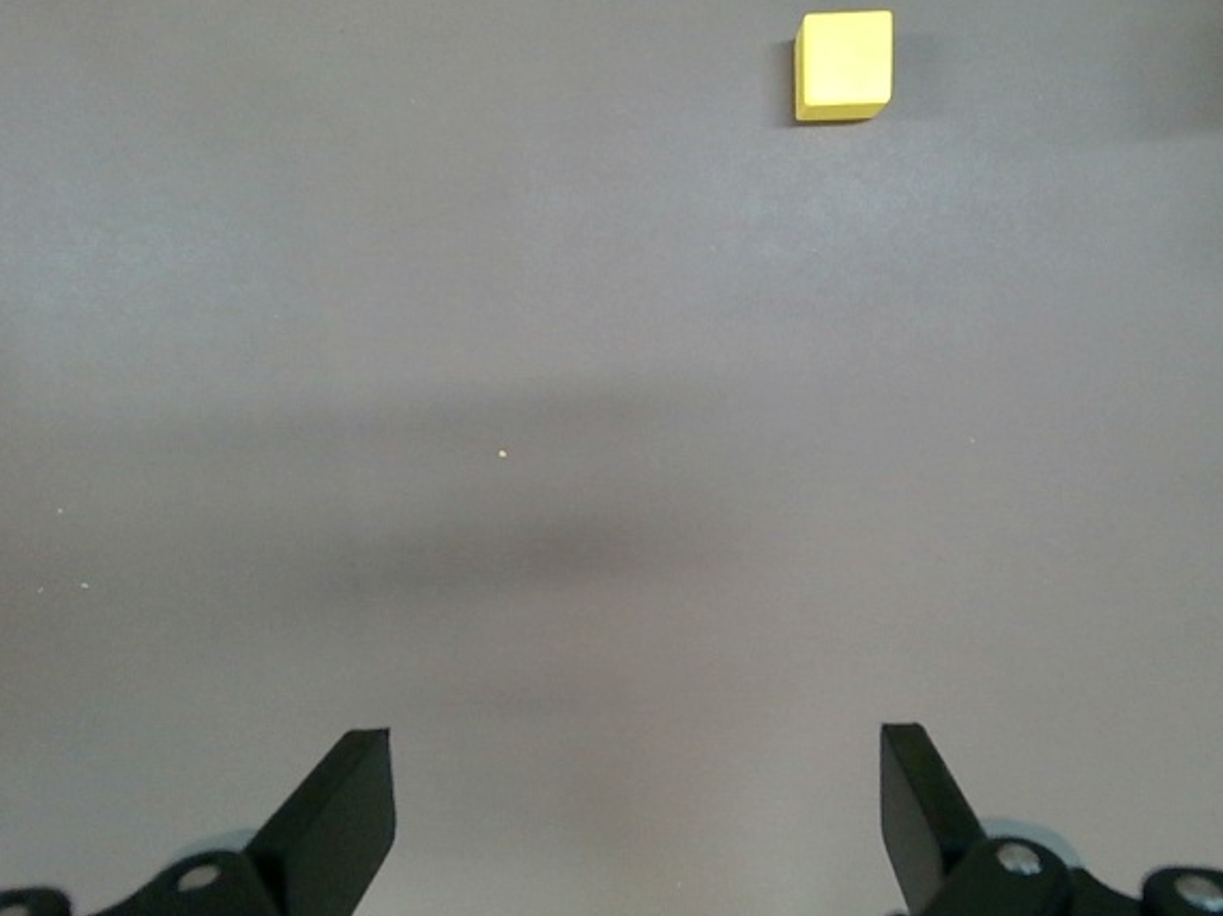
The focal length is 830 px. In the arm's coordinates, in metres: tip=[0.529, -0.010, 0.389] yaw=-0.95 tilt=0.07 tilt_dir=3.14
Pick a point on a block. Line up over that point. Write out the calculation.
Block: at (842, 65)
Where the gripper would land: (693, 427)
Error right in the picture ≈ 0.086 m
Error up in the picture ≈ 0.214 m
Picture right, in the arm's axes = (cos(yaw), sin(yaw)) = (cos(-0.95), sin(-0.95)) = (0.582, -0.813)
Picture up, in the arm's axes = (-sin(yaw), cos(yaw)) = (0.813, 0.582)
Move = error right × picture right + error up × picture up = 0.086 × (0.582, -0.813) + 0.214 × (0.813, 0.582) = (0.224, 0.055) m
Target = tip + move = (0.529, -0.010) + (0.224, 0.055) = (0.753, 0.045) m
Length of the move = √(0.224² + 0.055²) = 0.231 m
Lined up before the move (within 0.02 m)? 0.231 ≥ 0.02, so no
